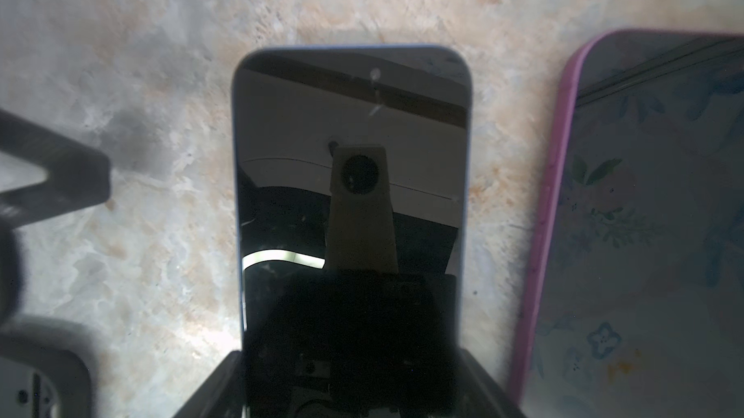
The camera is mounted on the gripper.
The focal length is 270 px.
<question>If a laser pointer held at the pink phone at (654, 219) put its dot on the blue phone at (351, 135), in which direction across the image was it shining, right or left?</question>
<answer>left</answer>
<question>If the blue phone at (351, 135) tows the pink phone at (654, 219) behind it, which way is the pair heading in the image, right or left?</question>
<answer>left</answer>
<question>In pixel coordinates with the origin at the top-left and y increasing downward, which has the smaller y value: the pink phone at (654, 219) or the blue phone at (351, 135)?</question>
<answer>the blue phone</answer>
